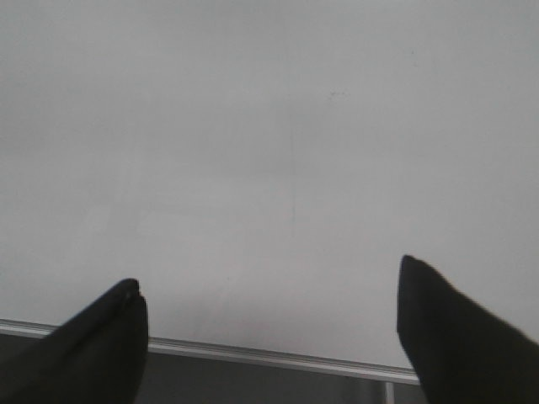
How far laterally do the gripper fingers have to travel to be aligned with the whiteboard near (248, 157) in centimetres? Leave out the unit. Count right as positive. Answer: -1.9
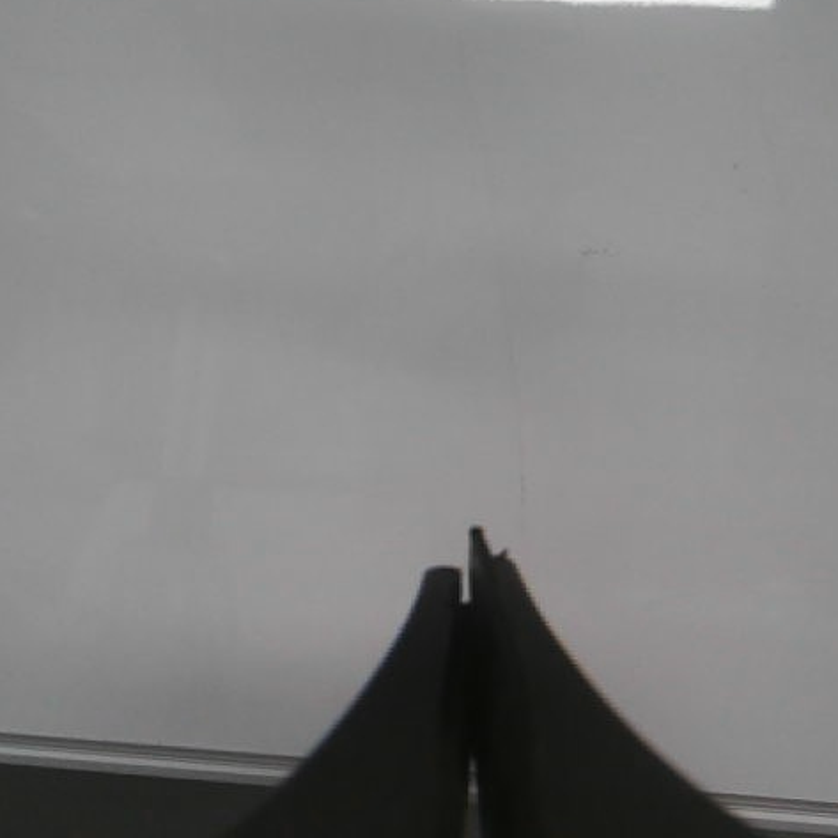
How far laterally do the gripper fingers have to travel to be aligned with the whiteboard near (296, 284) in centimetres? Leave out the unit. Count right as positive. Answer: -6.4
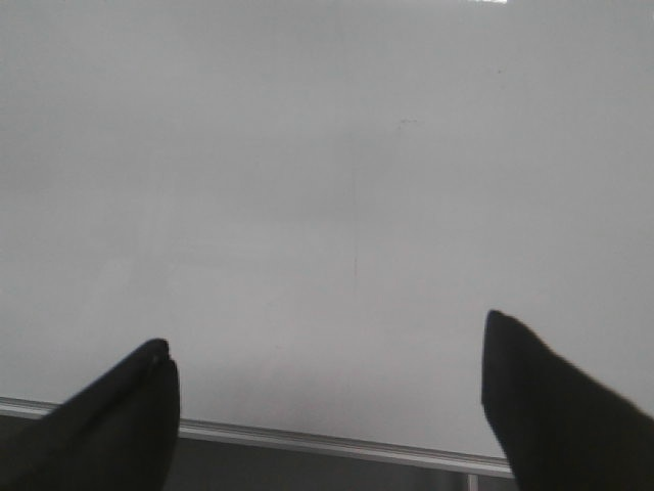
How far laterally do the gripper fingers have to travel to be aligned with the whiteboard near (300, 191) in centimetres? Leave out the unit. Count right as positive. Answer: -1.9
